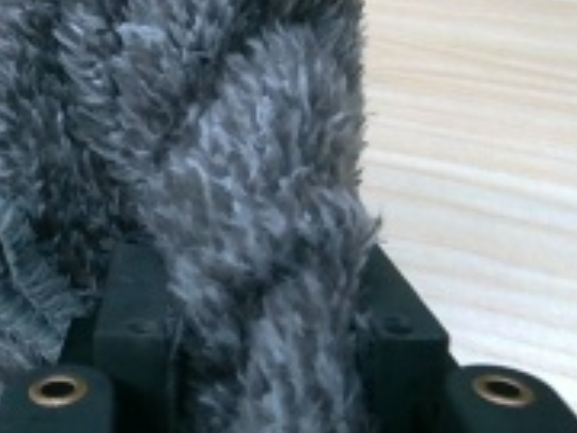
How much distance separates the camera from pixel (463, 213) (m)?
Close to 0.242 metres.
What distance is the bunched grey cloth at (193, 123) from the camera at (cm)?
Its depth is about 8.5 centimetres.
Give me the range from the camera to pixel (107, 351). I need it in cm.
7.1 centimetres from the camera.
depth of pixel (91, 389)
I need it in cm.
Maybe 6.8 centimetres.
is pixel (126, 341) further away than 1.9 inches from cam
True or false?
true
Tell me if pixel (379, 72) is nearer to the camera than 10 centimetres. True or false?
false
